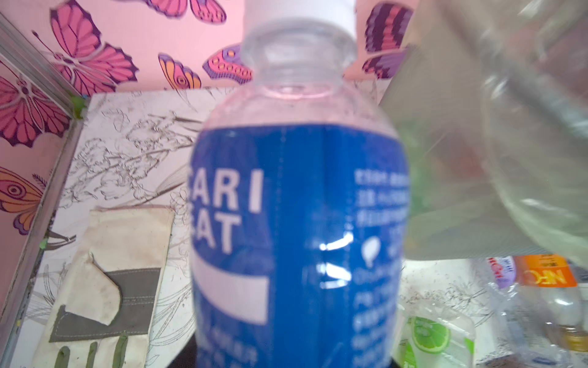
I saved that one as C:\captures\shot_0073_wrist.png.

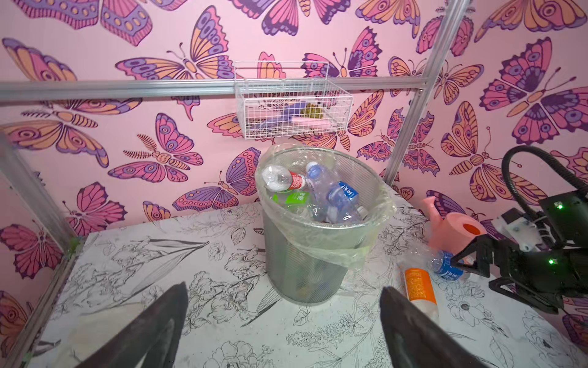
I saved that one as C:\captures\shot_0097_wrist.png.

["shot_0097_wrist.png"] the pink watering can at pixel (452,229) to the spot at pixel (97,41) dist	96.1 cm.
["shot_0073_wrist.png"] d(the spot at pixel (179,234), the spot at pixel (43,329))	18.5 cm.
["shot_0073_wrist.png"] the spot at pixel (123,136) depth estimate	39.9 cm.
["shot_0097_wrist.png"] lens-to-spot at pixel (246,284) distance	53.3 cm.
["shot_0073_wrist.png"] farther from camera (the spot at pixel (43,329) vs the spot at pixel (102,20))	The spot at pixel (102,20).
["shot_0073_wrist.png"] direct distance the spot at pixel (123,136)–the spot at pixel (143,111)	6.2 cm.
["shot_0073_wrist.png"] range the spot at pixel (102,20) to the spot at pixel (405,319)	65.9 cm.
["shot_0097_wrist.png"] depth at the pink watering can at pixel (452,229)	57.5 cm.
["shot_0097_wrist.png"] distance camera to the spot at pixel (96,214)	62.3 cm.
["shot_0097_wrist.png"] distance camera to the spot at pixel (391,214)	35.0 cm.
